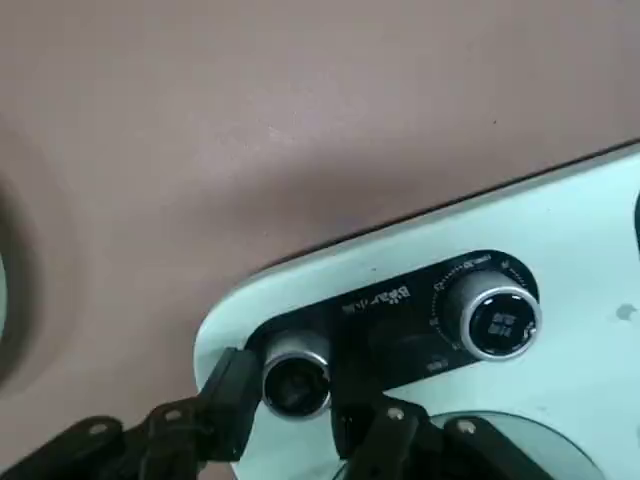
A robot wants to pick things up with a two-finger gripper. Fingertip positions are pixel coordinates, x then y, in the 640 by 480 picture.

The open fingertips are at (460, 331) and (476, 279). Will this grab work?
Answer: No

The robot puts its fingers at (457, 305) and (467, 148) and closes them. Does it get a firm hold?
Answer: No

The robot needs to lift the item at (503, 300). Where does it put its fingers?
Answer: [[434, 356], [530, 261]]

